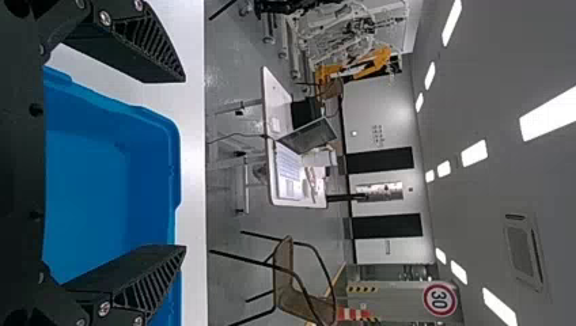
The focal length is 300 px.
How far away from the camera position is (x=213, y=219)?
81.07 inches

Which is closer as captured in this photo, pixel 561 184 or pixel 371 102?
pixel 561 184

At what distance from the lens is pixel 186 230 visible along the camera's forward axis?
0.538 metres

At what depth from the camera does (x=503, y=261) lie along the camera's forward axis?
419.1 centimetres

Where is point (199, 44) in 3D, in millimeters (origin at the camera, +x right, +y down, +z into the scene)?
(-208, -261, 652)

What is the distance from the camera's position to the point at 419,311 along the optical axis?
23.246 feet

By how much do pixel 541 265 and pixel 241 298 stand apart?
3.211 meters

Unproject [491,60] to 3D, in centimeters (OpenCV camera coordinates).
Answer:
(264.5, -135.0, 389.8)

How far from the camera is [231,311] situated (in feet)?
7.018

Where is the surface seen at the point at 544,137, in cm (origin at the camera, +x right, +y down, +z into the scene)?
(251.7, -23.8, 292.7)

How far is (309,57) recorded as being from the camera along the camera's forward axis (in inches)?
221.11

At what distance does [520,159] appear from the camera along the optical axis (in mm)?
3436

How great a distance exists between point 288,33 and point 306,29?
27.54 inches

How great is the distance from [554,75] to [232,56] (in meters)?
2.930

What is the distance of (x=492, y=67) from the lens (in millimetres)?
3892

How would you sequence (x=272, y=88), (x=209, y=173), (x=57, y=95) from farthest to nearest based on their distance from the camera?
(x=209, y=173)
(x=272, y=88)
(x=57, y=95)

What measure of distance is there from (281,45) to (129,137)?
4041mm

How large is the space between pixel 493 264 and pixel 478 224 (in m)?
0.680

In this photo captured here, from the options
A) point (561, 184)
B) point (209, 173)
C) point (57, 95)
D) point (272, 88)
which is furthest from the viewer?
point (561, 184)

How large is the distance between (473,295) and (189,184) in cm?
680.6

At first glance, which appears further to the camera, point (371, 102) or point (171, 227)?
point (371, 102)

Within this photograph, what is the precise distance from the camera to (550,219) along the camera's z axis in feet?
9.694

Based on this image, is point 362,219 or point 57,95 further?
point 362,219
